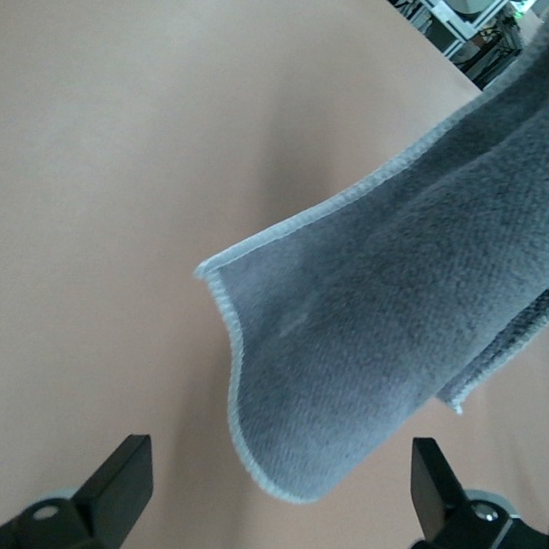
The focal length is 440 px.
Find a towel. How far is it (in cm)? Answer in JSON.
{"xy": [378, 303], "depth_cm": 17.3}
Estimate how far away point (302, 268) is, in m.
0.19
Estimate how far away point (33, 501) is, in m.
0.28
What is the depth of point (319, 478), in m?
0.17
